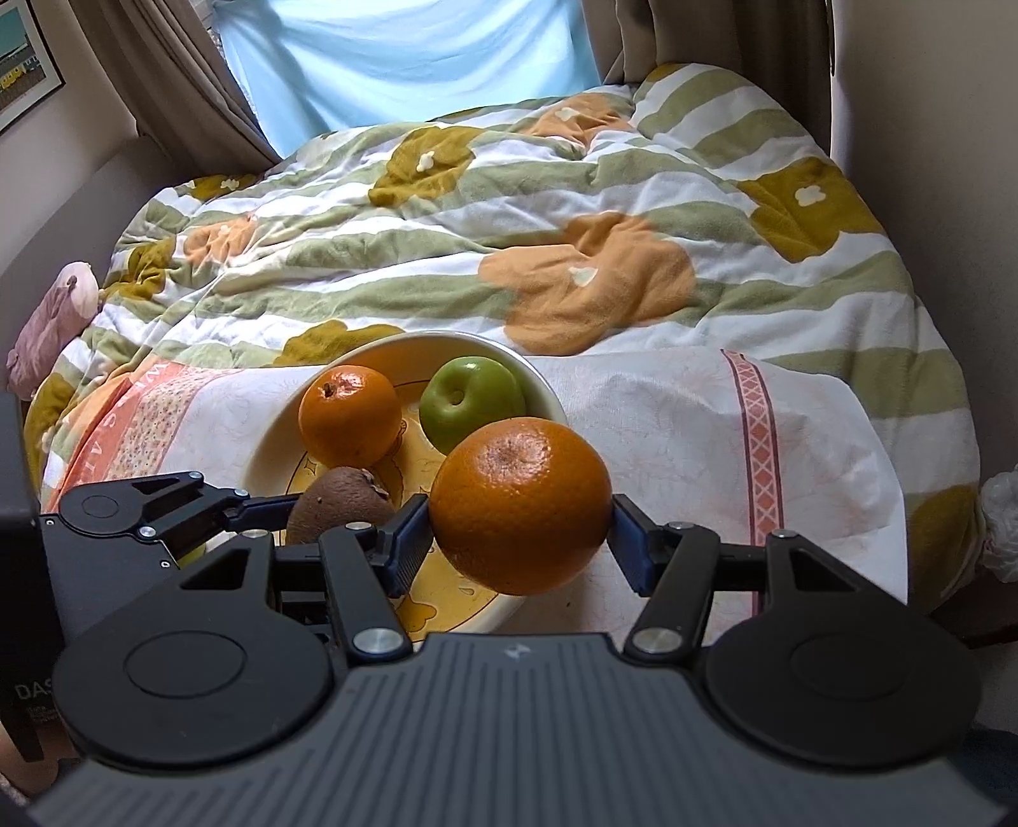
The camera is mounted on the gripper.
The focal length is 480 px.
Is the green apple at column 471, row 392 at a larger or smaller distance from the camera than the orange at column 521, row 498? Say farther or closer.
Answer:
Farther
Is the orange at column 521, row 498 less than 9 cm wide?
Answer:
Yep
